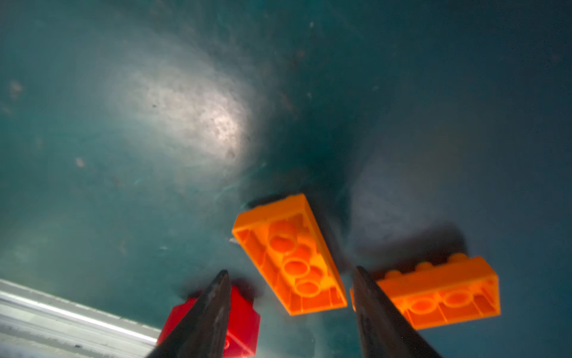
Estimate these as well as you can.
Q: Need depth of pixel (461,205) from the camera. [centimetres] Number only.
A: 9.0
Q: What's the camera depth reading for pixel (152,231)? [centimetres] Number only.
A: 10.8
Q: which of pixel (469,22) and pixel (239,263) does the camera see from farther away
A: pixel (239,263)
